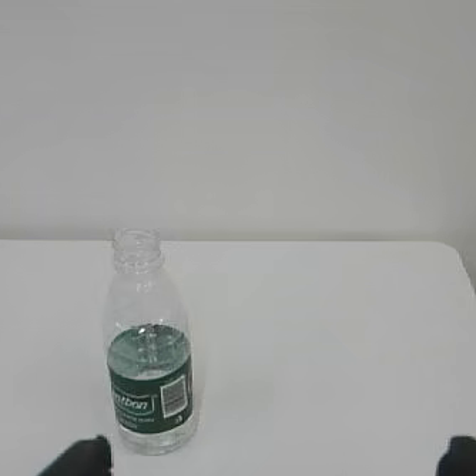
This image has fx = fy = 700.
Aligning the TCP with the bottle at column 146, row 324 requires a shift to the left.
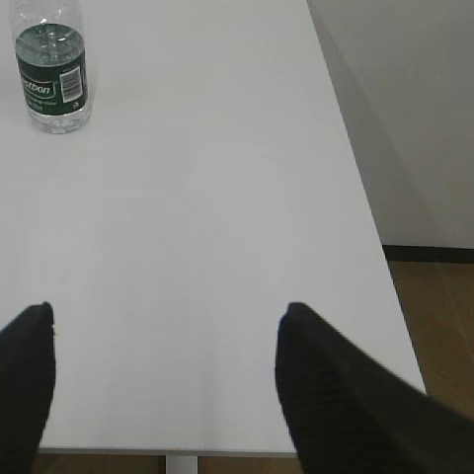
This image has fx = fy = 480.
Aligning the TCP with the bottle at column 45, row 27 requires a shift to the left.
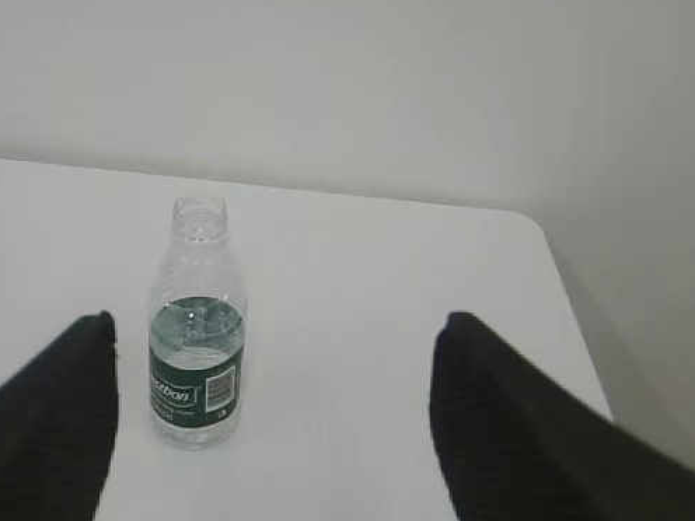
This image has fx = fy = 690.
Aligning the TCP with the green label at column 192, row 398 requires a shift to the left.
